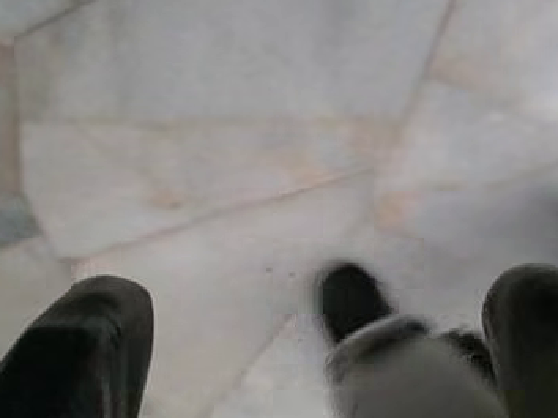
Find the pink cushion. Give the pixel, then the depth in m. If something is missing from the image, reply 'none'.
none
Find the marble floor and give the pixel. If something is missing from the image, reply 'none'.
(210, 90)
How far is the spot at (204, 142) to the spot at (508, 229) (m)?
0.316
